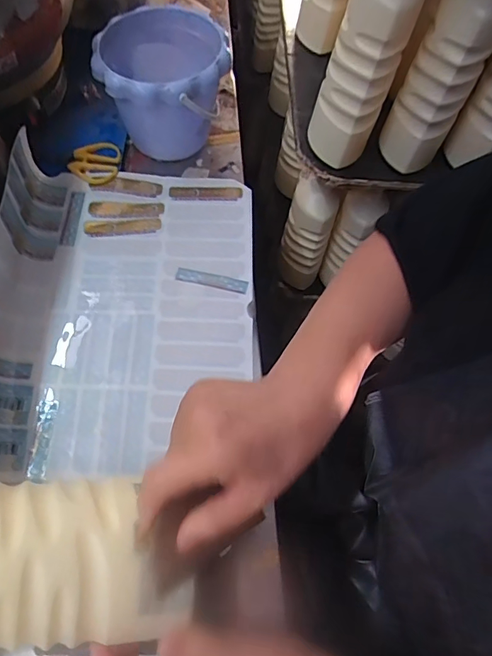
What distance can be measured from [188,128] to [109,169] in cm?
11.6

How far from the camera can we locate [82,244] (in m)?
0.530

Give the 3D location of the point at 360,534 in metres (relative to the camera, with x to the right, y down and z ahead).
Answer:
(0.095, 0.176, 0.341)

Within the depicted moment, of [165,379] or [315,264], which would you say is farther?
[315,264]

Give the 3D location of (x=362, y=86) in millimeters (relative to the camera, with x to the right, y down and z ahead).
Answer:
(119, -243, 498)

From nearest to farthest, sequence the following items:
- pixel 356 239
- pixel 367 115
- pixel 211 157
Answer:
pixel 367 115 < pixel 211 157 < pixel 356 239

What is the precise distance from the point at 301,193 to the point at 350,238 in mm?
104

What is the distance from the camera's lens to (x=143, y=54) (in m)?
0.590

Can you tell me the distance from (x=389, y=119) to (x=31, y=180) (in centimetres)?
45.9

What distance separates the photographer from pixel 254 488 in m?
0.239

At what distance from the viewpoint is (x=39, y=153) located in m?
0.577

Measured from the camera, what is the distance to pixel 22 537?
0.230 m

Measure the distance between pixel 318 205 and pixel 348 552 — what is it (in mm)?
506

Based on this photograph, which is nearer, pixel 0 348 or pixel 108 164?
pixel 0 348

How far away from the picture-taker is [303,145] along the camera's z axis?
594mm

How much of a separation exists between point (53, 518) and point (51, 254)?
14.33 inches

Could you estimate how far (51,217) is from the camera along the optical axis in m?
0.547

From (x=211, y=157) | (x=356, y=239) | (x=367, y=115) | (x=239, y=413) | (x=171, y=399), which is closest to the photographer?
(x=239, y=413)

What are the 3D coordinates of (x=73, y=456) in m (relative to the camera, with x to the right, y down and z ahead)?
(-0.172, 0.130, 0.398)

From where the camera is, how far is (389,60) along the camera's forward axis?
0.486m

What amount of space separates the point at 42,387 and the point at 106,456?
0.104 metres

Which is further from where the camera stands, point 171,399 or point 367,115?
point 367,115

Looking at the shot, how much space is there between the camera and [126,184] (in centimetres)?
58.1
